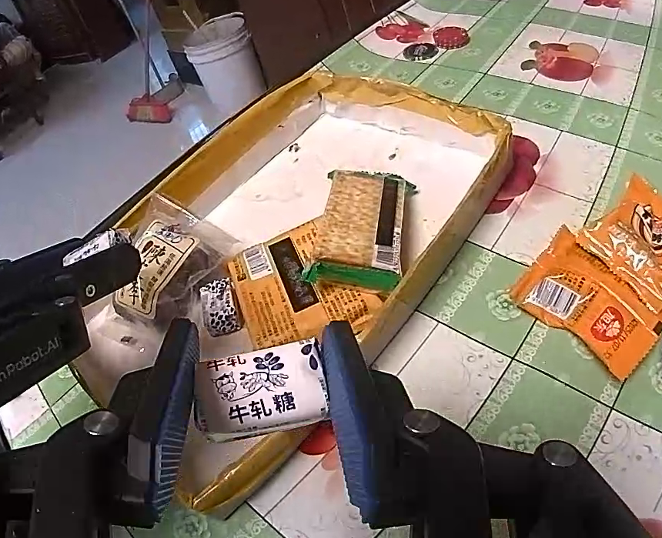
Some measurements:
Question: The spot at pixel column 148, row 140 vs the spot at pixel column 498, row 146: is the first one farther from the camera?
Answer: Yes

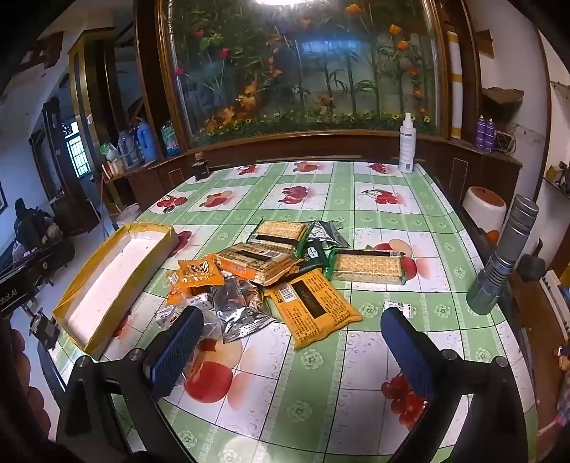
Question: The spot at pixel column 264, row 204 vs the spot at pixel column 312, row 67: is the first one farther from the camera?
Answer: No

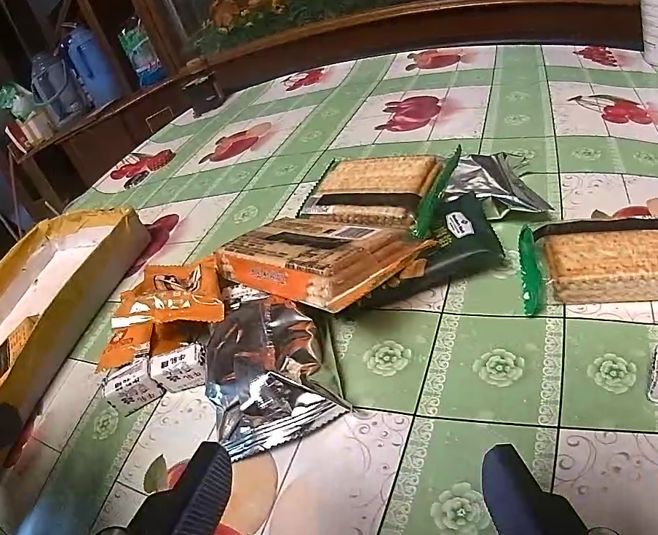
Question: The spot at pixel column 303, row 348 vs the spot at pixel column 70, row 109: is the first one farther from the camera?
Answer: No

